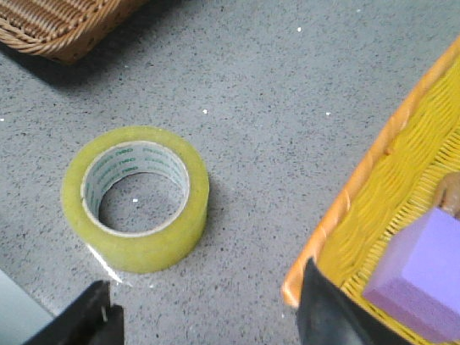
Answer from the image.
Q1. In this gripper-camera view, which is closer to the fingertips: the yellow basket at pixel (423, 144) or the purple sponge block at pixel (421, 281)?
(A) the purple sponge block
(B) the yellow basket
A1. A

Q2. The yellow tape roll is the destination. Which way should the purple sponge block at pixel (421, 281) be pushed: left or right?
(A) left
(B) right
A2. A

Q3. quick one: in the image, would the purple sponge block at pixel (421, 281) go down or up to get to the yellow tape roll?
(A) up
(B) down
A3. A

